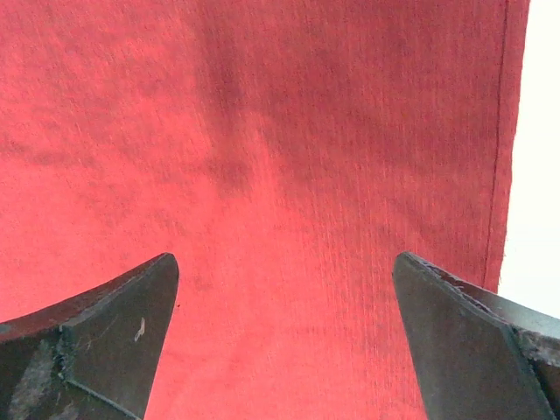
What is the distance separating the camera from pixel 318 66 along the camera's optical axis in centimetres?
19.3

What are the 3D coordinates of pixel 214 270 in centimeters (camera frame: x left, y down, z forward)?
(4.4, 4.1, 25.7)

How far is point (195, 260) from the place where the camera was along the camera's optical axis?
10.15 inches

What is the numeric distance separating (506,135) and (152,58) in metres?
0.191

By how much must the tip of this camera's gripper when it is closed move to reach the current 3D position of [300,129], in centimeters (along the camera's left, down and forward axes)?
(-0.9, -6.4, 5.8)

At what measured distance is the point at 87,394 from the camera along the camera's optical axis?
83mm

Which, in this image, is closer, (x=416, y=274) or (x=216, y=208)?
(x=416, y=274)

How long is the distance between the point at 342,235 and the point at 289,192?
0.134 feet

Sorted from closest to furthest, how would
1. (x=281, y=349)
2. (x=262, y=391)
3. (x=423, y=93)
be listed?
(x=423, y=93) → (x=281, y=349) → (x=262, y=391)

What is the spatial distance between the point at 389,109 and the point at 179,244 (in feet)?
0.518

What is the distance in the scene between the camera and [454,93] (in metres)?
0.182

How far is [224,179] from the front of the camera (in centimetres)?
23.0

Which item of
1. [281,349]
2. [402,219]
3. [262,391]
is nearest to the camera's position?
[402,219]

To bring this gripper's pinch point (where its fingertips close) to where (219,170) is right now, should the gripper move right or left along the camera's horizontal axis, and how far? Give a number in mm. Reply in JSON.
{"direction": "left", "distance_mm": 38}

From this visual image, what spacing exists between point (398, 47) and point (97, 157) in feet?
0.632

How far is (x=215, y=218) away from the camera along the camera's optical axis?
9.51 inches

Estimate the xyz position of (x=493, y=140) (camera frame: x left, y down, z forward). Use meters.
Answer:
(-0.106, -0.035, 0.185)

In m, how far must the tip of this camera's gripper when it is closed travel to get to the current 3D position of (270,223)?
0.085

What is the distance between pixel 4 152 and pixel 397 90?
263mm

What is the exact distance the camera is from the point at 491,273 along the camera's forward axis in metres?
0.210

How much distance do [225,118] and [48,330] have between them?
0.528ft

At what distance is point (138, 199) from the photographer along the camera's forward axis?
0.252 metres

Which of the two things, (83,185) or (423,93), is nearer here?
(423,93)

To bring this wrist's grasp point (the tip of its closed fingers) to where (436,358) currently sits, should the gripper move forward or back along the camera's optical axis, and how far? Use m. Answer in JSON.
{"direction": "back", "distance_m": 0.043}

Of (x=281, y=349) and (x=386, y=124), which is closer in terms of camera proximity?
(x=386, y=124)

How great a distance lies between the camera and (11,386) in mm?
61

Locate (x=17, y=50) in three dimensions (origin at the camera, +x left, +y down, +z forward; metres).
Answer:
(0.160, -0.098, 0.233)
